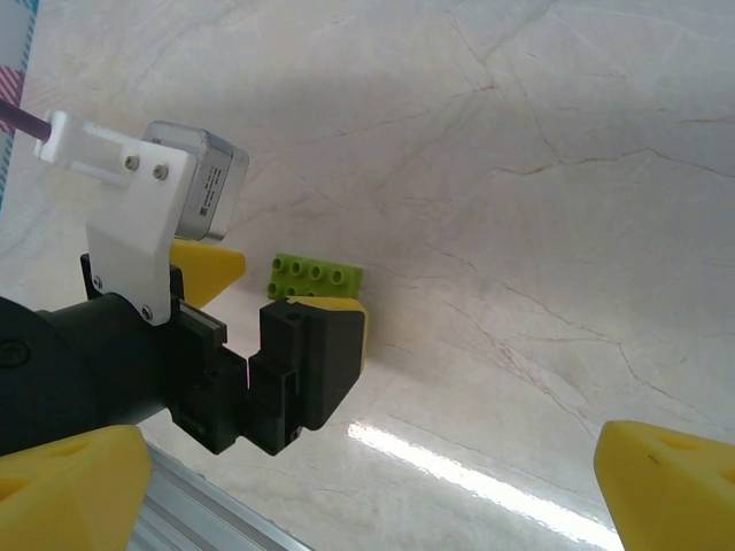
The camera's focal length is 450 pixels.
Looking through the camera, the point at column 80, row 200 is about 46.6 cm away.
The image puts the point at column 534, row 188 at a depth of 22.1 cm.
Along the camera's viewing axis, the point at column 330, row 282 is 27.0 cm out.
